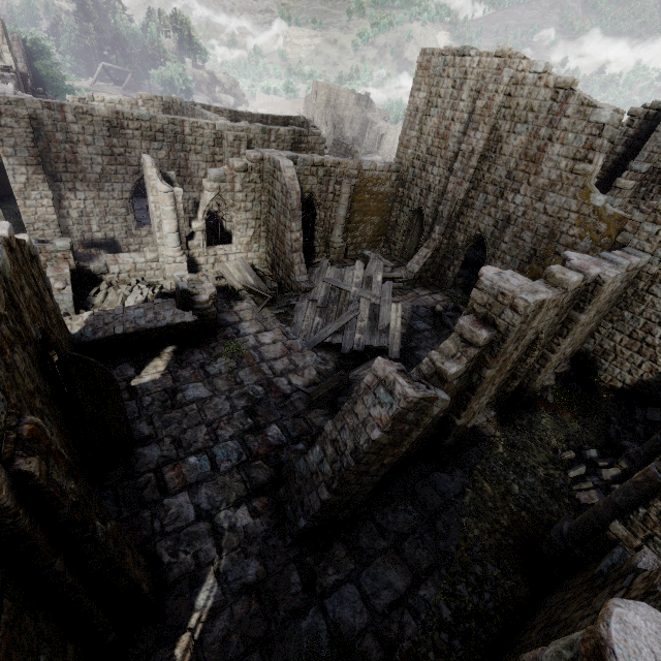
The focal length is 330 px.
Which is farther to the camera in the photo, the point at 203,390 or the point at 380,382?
the point at 203,390

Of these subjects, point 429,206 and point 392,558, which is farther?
point 429,206

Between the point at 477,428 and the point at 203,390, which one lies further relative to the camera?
the point at 477,428

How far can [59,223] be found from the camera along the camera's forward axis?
54.3 feet

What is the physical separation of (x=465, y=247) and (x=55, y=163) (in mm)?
21403

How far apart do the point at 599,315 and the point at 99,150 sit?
77.5 feet

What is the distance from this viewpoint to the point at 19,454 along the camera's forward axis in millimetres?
3320

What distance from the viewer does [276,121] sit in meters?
29.1

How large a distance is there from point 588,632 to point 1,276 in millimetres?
8719

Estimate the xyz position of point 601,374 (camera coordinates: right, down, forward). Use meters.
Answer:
(12.50, 2.02, 15.23)

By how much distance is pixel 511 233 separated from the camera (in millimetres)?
17250

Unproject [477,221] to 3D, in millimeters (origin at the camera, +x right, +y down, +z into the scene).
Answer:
(8301, -6146, 18641)

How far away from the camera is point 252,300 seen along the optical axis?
54.7 ft

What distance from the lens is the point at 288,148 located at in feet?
69.4

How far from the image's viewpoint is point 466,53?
17.2 meters

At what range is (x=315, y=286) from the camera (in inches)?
661

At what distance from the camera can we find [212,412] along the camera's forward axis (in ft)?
35.4

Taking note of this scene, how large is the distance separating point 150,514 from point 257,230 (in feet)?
48.3

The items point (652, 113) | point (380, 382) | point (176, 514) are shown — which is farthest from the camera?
point (652, 113)

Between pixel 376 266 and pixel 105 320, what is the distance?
1213cm

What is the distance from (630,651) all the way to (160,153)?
22.0 meters

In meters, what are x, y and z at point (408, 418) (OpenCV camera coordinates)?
(1.69, 1.92, 7.18)

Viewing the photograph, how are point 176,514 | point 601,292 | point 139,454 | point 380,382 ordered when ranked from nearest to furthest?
1. point 380,382
2. point 176,514
3. point 139,454
4. point 601,292
